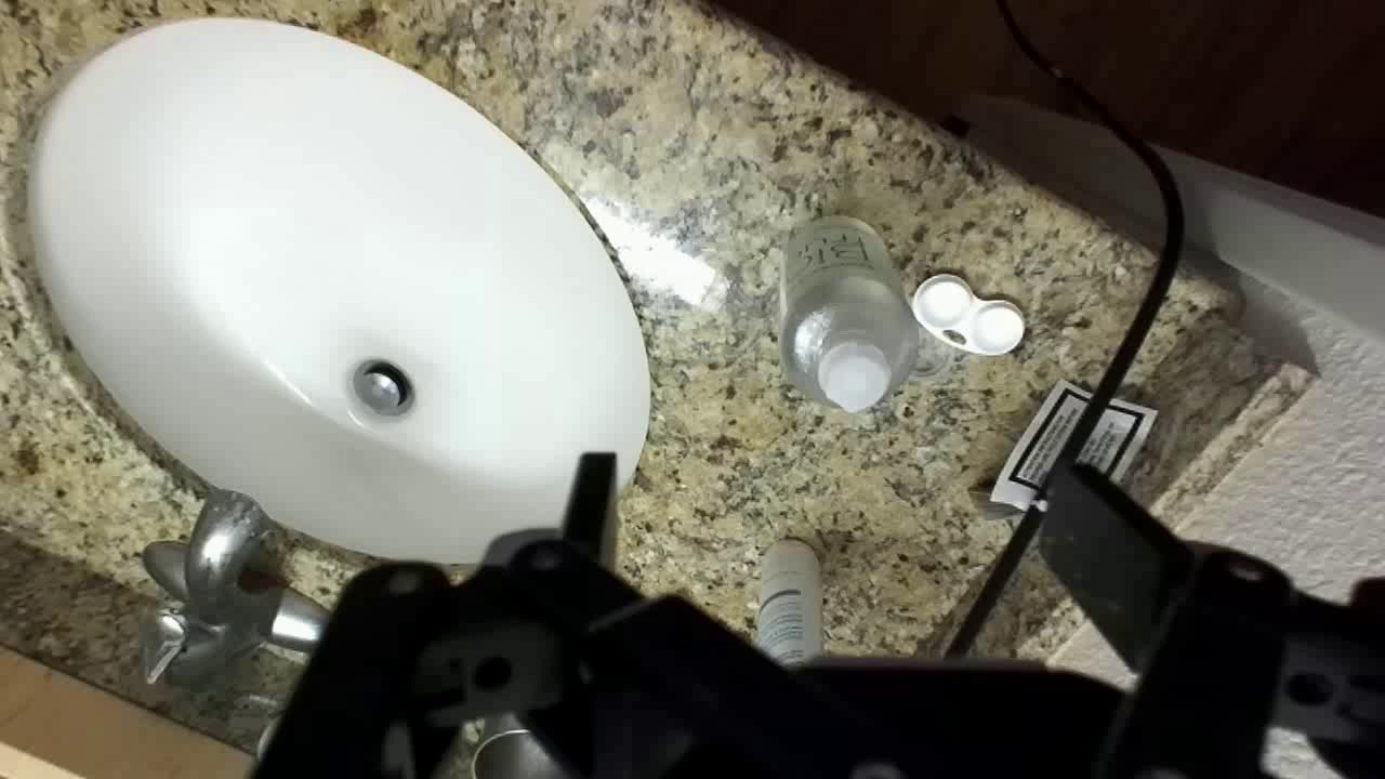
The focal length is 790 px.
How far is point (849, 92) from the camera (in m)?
0.407
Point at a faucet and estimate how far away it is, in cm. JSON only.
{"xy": [238, 612], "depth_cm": 53.0}
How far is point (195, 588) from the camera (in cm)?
50.4
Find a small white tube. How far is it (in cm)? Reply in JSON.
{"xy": [791, 575], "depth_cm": 49.7}
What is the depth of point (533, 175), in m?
0.443
